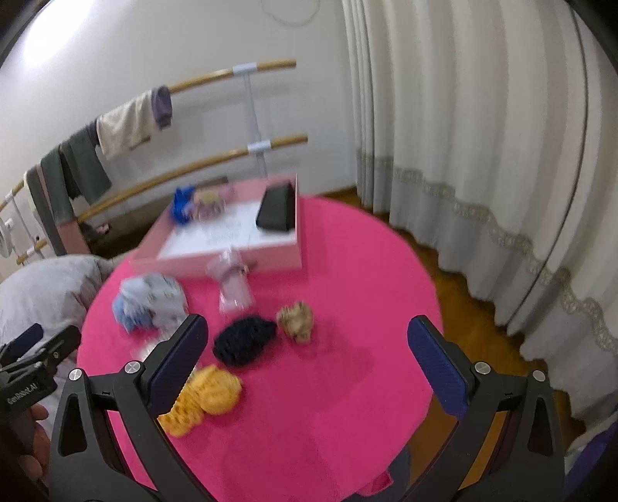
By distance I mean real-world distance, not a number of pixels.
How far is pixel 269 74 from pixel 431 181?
1153mm

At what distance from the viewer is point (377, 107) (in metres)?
1.138

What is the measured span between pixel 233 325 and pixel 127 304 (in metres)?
0.128

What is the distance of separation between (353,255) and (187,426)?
29.7cm

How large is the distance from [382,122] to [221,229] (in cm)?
120.0

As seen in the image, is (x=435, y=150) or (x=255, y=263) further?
(x=435, y=150)

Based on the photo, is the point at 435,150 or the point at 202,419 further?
the point at 435,150

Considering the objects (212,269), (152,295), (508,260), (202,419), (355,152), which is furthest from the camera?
(355,152)

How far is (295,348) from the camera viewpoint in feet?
0.759

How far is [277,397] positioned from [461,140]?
3.565 feet

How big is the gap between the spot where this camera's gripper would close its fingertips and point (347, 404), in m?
0.119

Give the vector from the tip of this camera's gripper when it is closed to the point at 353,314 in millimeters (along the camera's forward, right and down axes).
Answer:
(127, 52, 37)

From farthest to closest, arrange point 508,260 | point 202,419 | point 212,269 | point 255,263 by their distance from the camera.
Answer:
point 508,260 → point 255,263 → point 212,269 → point 202,419

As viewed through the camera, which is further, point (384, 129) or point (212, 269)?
point (384, 129)

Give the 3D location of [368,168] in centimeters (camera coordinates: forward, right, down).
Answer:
(149.7, 41.9, -53.9)

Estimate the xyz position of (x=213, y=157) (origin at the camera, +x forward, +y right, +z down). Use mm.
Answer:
(1137, -493, -490)

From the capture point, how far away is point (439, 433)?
54.1cm

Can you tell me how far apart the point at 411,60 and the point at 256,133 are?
0.930 meters

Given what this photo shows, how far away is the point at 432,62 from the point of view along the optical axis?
661mm

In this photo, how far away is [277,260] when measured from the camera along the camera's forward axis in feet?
1.018

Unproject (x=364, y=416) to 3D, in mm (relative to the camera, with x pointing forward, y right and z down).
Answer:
(168, 51, 146)

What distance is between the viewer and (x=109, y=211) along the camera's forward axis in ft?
4.148

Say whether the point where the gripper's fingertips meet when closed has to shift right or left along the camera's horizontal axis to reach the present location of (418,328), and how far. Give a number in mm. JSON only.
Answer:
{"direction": "right", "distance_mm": 49}

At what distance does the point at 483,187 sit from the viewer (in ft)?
2.542

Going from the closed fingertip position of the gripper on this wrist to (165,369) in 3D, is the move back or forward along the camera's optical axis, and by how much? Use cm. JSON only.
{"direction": "back", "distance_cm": 6.3}

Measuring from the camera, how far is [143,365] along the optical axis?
63 millimetres

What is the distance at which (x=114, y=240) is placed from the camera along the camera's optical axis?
1.108m
